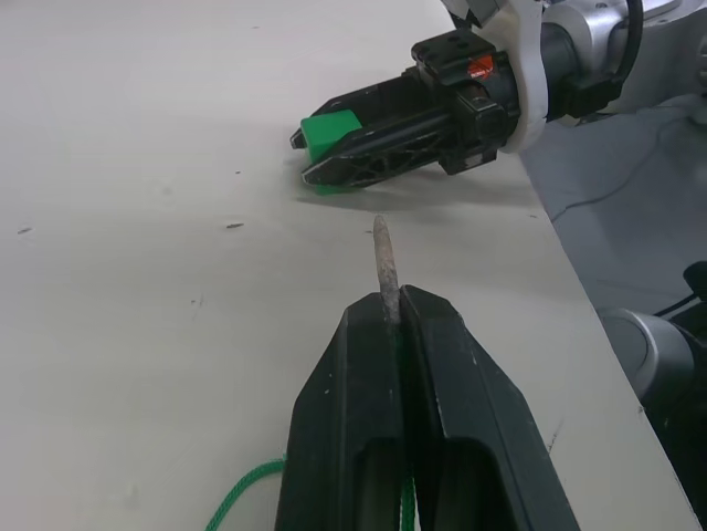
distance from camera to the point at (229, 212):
20.6 centimetres
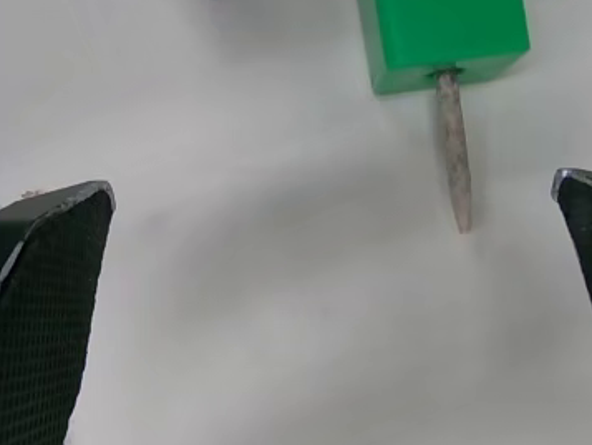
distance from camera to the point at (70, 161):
15.1 centimetres
